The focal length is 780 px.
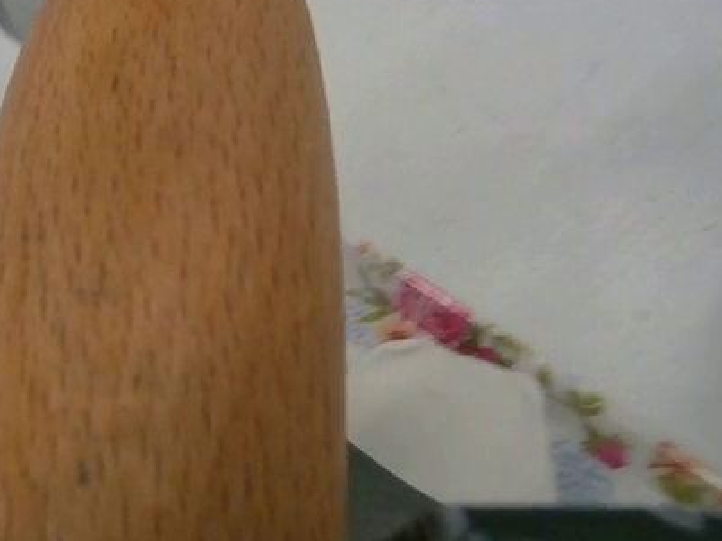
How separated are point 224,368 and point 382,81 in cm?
25.6

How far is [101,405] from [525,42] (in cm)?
27.9

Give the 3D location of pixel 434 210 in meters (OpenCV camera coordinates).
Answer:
(0.024, -0.021, 0.284)

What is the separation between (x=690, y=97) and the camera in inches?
11.61

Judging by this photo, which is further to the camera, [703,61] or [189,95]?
[703,61]

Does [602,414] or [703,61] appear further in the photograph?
[703,61]

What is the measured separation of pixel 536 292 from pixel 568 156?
0.170ft

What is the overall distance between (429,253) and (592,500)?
92 millimetres

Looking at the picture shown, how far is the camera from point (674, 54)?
30.1cm

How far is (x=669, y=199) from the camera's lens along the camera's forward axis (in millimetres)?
282

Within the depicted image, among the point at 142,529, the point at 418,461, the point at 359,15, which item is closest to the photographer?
the point at 142,529

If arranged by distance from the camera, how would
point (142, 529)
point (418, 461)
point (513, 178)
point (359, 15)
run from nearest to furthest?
point (142, 529), point (418, 461), point (513, 178), point (359, 15)

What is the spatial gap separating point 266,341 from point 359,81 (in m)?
0.25

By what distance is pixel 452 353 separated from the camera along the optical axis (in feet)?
0.87

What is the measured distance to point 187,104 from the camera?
0.07 meters

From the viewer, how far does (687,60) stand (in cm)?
30.0

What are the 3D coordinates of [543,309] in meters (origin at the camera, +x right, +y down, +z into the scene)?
(0.057, 0.013, 0.270)

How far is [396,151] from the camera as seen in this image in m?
0.29

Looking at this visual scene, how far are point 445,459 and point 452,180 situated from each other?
9.8 centimetres

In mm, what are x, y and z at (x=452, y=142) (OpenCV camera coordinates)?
(31, -46, 293)

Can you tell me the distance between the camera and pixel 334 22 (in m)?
0.31

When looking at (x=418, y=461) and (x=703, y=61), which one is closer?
(x=418, y=461)

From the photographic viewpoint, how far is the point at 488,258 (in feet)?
0.91
